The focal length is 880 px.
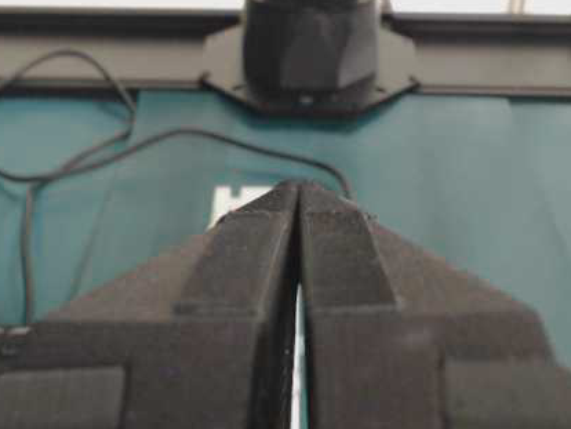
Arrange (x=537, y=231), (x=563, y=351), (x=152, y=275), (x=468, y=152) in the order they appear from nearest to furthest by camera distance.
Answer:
1. (x=152, y=275)
2. (x=563, y=351)
3. (x=537, y=231)
4. (x=468, y=152)

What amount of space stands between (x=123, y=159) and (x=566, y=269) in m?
0.354

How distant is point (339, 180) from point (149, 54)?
0.989 ft

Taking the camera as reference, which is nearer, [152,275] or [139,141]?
[152,275]

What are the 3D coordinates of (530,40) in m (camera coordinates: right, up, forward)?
(0.258, 0.183, 0.907)

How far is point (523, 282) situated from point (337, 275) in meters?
0.513

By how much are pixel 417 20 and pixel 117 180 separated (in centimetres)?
40.0

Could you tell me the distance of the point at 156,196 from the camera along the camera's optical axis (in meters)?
0.673

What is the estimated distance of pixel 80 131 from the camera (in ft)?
2.497

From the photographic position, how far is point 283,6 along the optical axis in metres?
0.737

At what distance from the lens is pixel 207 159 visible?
716 mm

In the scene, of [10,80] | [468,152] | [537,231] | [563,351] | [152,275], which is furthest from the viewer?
[10,80]

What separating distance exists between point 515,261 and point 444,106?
22.4cm

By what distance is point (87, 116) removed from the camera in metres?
0.785

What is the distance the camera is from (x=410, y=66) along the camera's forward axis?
81.8cm

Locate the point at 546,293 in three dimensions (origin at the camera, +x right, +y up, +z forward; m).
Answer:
(0.173, -0.052, 0.579)

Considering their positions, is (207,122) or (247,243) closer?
(247,243)

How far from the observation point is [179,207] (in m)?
0.660

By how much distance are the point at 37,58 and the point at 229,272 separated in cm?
79.0

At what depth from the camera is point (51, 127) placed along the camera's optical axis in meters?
0.768

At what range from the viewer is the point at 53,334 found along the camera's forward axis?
84 mm

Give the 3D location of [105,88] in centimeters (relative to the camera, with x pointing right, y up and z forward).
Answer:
(-16.5, 11.5, 80.8)

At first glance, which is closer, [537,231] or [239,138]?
[537,231]
